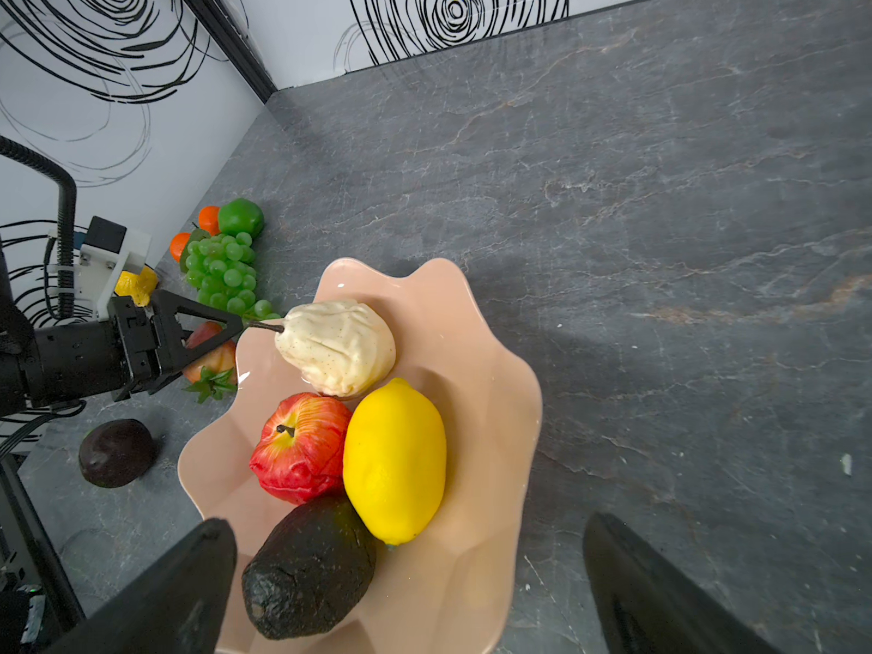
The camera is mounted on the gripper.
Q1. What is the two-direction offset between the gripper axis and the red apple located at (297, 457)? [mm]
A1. 63 mm left, then 75 mm down

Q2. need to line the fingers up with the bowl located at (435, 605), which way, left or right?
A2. right

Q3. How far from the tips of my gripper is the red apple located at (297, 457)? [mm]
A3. 139 mm

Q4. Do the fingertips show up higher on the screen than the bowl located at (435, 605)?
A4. yes

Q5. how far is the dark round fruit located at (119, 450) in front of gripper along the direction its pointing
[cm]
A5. 20.6 cm

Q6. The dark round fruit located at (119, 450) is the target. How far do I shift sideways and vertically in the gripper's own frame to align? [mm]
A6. 275 mm left, then 175 mm down

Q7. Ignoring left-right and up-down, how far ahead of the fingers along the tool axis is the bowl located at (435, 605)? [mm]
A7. 43 mm

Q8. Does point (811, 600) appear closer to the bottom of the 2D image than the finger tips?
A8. yes

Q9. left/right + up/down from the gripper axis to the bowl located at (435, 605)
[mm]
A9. 16 mm right, then 113 mm down

